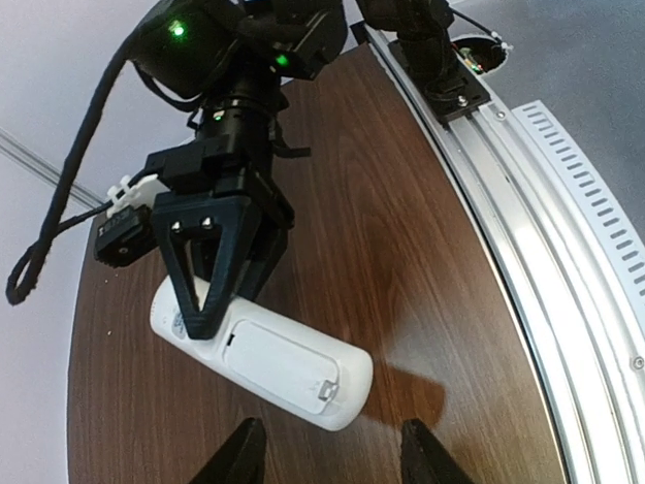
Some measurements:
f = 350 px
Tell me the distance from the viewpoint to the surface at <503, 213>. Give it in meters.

Roughly 0.285 meters from the viewpoint.

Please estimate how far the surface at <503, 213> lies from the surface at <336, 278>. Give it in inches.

~6.7 inches

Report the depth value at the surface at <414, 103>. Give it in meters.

Close to 0.396 meters.

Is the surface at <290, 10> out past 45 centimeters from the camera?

No

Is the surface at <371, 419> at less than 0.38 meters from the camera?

Yes

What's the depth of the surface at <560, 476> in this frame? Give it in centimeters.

Close to 17.1 centimeters.

